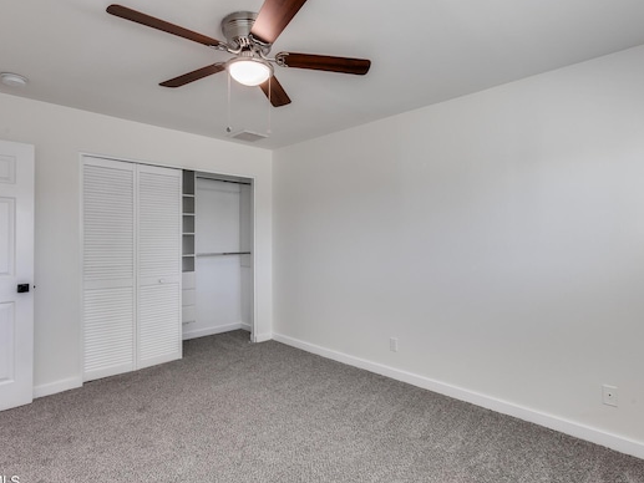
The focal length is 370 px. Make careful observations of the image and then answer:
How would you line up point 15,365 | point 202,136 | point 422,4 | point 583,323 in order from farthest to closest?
point 202,136 > point 15,365 > point 583,323 > point 422,4

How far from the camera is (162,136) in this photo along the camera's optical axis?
3.93 meters

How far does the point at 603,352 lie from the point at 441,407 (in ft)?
3.85

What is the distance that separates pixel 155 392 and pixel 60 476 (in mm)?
1107

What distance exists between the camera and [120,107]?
10.9 ft

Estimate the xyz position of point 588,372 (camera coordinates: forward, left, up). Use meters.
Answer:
(2.40, -1.75, -0.86)

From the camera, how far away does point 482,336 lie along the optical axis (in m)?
2.90

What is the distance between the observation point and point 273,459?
87.6 inches

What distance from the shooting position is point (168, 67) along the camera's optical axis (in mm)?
2541

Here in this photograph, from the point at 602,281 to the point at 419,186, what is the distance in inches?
60.1

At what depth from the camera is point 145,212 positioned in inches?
152

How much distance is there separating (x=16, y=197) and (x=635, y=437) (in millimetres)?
4626

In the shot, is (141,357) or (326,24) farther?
(141,357)

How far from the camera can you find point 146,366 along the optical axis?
385 centimetres

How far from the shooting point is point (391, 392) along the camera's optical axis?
124 inches

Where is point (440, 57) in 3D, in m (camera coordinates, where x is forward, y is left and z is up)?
(2.37, -0.76, 1.18)

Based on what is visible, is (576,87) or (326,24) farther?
(576,87)

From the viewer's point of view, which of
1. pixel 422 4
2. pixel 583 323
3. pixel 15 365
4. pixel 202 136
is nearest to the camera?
pixel 422 4

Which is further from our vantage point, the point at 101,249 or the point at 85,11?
the point at 101,249

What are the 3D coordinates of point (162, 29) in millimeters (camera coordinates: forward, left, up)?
(1619, 689, 920)

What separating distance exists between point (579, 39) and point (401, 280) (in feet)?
7.08

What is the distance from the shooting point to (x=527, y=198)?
2663 mm

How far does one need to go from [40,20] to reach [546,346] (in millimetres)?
3671
